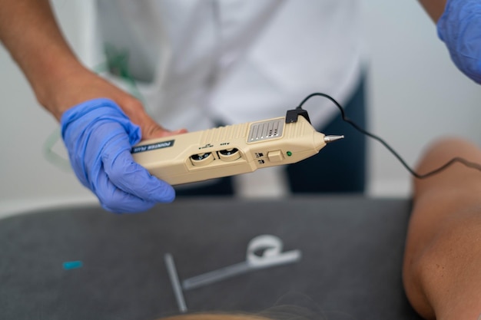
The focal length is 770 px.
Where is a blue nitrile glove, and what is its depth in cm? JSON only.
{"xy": [111, 158], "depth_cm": 63.7}
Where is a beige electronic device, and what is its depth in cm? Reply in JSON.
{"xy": [230, 149], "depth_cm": 60.7}
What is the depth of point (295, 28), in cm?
84.0
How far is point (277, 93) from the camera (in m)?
0.868
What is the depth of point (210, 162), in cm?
62.1
